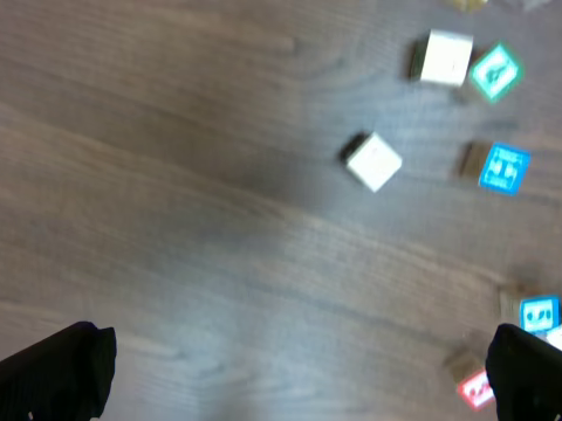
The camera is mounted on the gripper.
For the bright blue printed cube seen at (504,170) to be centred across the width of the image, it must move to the left.
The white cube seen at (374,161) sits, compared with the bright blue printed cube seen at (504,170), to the left in the photo.
